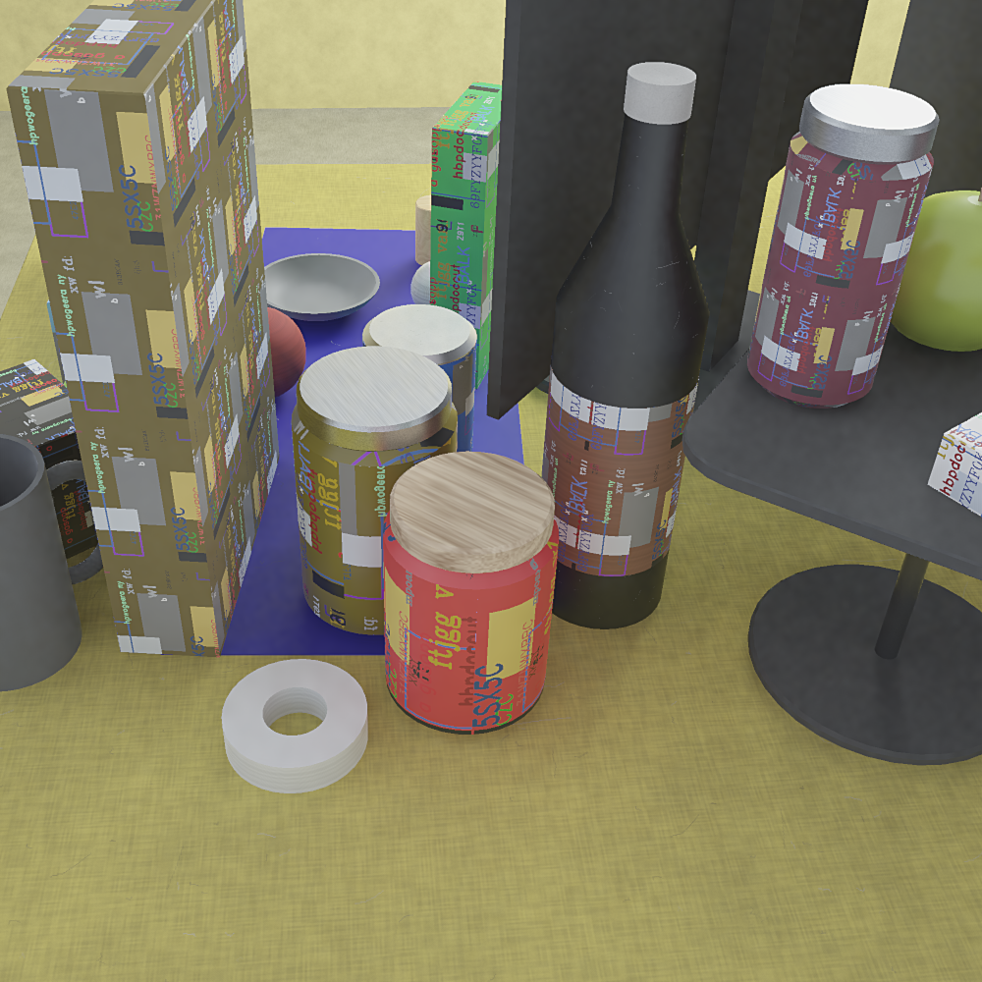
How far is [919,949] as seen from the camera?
54.0 centimetres

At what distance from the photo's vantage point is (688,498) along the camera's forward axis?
0.790 metres

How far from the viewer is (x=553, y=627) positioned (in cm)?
69.1

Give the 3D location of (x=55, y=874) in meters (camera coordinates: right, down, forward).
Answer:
(-0.196, 0.173, 0.551)

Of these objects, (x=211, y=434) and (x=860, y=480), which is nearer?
(x=860, y=480)

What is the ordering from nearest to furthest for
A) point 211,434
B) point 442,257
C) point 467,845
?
1. point 467,845
2. point 211,434
3. point 442,257

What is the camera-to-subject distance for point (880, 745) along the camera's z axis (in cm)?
62.1

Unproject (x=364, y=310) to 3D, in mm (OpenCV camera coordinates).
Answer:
(-99, -142, 963)

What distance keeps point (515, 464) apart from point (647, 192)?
143mm

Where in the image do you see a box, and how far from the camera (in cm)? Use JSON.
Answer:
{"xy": [157, 300], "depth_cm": 52.7}

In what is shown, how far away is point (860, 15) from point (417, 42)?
2711 millimetres

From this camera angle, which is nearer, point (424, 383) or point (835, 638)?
point (424, 383)

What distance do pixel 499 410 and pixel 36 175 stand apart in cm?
27.0

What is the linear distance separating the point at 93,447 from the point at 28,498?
0.043 metres

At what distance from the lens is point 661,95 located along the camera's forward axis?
52.6 cm

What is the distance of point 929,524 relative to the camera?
1.679ft

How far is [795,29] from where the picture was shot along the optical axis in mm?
787

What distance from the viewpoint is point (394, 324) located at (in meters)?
0.708
